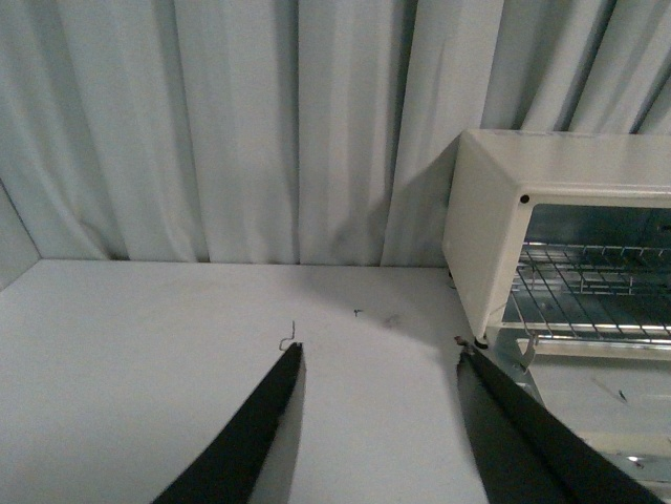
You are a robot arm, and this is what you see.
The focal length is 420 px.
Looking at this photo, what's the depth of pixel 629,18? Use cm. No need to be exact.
I'd say 43 centimeters.

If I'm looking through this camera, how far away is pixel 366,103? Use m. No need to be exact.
0.47 meters or so.

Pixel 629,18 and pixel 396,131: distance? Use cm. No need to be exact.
Around 26 centimeters.

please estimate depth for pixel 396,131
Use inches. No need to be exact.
Around 19 inches.

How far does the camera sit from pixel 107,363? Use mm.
I'd estimate 443 millimeters.

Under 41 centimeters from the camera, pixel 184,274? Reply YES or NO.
NO

